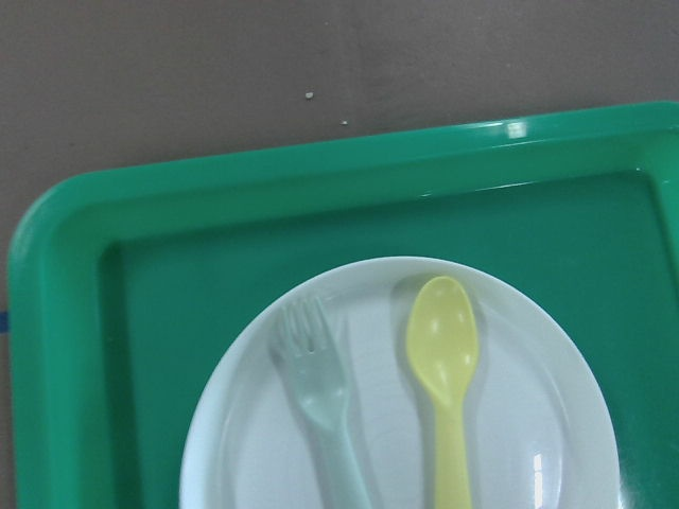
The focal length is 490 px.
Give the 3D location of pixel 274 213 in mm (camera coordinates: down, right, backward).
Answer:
(-21, -32, -242)

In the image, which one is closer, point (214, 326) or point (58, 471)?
point (58, 471)

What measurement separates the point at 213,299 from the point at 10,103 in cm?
14.2

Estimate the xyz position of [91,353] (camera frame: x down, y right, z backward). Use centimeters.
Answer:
(4.4, -11.1, -22.0)

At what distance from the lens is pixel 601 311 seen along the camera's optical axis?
0.253 m

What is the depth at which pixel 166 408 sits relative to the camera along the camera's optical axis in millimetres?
228

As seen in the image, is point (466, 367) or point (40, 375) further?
point (466, 367)

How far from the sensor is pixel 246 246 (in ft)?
0.797

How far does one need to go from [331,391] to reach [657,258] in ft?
0.609

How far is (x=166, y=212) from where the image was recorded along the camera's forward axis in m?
0.224

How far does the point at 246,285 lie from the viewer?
0.240 metres

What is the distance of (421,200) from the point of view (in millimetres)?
254

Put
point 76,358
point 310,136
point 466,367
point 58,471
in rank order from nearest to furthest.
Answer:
1. point 58,471
2. point 76,358
3. point 466,367
4. point 310,136

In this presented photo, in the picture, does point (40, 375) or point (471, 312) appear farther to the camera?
point (471, 312)

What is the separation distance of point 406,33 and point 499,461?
0.225 m

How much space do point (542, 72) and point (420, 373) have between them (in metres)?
0.178

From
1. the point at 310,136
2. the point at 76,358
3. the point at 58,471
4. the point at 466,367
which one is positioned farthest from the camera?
the point at 310,136

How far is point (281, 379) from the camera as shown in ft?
0.744

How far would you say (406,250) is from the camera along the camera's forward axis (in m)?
0.250

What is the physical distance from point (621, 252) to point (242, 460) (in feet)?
0.710

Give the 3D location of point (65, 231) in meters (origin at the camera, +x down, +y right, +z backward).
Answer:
(-0.011, -0.116, -0.208)

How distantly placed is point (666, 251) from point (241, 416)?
0.234 metres

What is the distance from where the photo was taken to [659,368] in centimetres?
25.1
